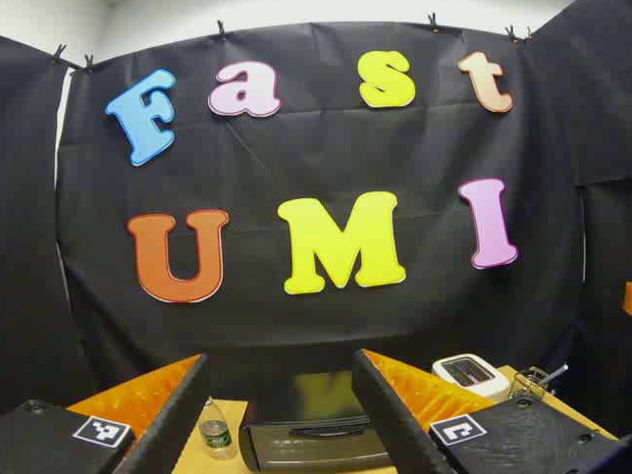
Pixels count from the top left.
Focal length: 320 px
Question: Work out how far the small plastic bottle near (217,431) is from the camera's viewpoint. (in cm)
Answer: Roughly 44.8 cm.

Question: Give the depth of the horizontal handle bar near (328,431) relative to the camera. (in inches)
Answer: The horizontal handle bar near (328,431) sits about 15.3 in away.

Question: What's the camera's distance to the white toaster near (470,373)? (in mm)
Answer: Close to 545 mm.

